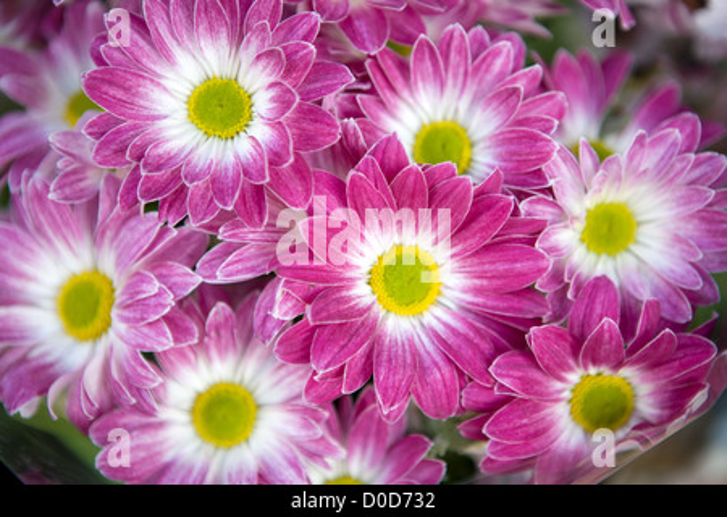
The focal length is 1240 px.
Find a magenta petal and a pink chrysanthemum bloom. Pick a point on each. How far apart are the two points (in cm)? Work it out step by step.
Magenta petal: pixel (126, 92), depth ≈ 25.6 cm
Pink chrysanthemum bloom: pixel (411, 281), depth ≈ 25.9 cm
Offset across the image ≈ 7.1 cm
Depth offset = 25.9 − 25.6 = 0.3 cm
Straight-line distance = √(offset across the image² + depth offset²) = √(7.1² + 0.3²) = 7.1 cm
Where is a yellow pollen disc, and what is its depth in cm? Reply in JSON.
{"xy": [86, 306], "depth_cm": 27.2}
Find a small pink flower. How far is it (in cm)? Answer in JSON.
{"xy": [585, 390], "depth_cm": 26.6}
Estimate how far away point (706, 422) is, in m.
0.279
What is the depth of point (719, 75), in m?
0.353
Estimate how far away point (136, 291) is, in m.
0.257
